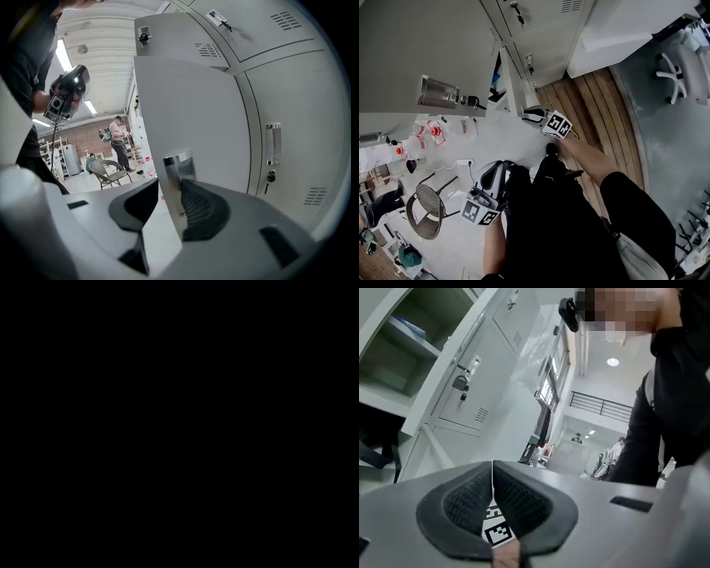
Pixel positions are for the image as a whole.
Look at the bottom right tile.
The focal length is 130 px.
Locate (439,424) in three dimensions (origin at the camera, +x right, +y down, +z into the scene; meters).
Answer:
(-0.324, 0.000, 0.383)

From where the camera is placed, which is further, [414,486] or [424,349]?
[424,349]

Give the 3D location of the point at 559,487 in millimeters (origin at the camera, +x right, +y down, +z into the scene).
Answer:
(16, 36, 83)

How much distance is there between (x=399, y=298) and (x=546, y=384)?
12.608 ft

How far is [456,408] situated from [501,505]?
0.44 m

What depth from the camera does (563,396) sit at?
222.00 inches

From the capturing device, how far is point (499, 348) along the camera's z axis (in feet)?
1.70

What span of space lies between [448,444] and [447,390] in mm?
225

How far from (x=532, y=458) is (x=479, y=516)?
1.92 metres

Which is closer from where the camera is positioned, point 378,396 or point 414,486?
point 414,486

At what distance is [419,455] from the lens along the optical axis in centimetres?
35.0

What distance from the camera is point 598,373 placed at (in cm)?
576.9

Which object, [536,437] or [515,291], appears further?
[536,437]

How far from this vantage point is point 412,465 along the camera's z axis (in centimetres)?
33.8

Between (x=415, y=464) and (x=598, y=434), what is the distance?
21.624ft

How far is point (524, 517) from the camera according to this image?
85mm

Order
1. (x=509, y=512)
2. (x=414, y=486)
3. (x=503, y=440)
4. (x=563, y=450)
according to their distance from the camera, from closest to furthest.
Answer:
(x=414, y=486) → (x=509, y=512) → (x=503, y=440) → (x=563, y=450)

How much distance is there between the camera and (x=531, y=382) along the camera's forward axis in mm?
1092

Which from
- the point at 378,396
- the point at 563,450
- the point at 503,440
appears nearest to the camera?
the point at 378,396

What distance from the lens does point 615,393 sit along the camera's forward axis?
5.73 metres

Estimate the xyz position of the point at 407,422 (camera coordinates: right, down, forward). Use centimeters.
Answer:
(-17.8, 0.1, 13.5)

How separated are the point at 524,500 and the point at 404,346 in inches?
26.59

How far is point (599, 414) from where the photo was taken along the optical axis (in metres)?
5.99
